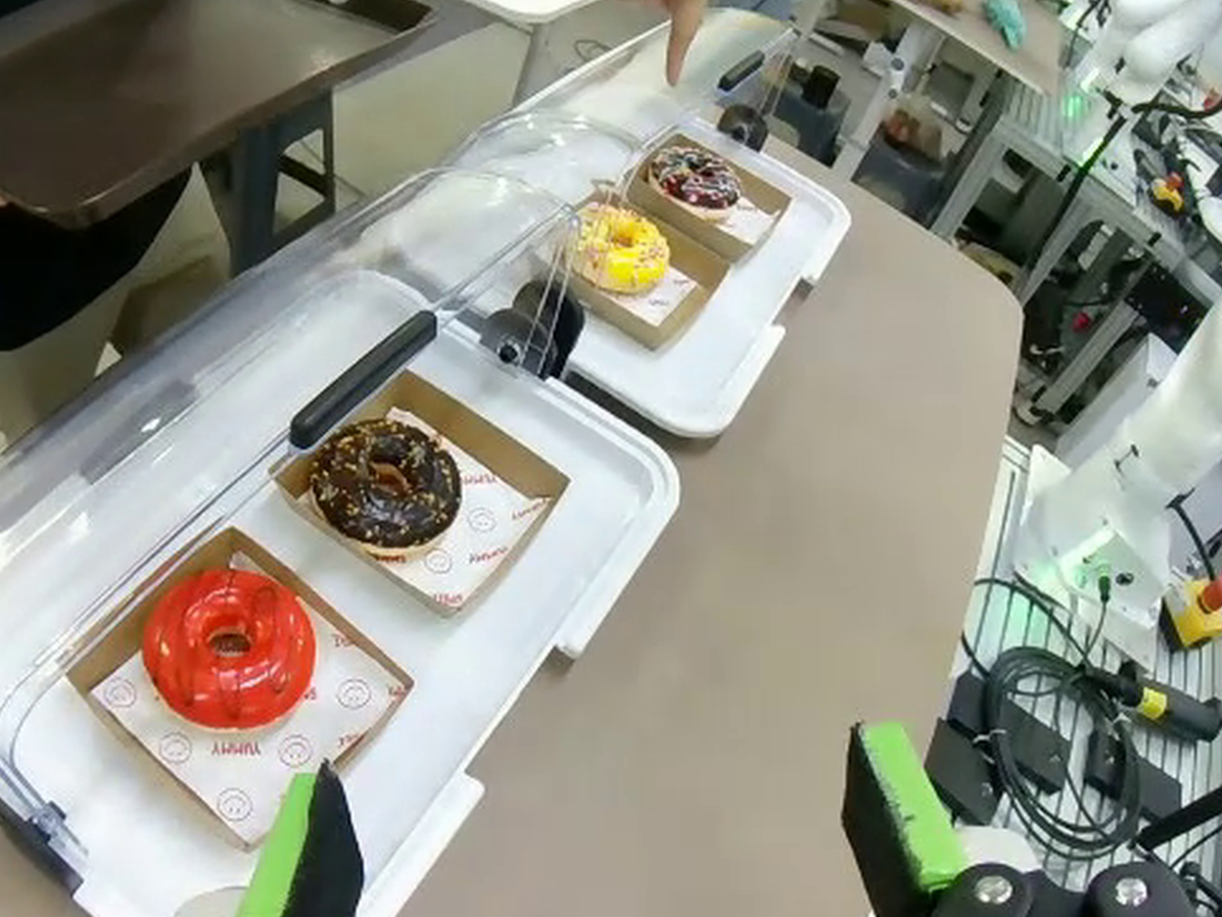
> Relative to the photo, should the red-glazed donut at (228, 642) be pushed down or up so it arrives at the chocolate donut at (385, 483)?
up
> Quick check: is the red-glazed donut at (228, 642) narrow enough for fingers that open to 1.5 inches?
no
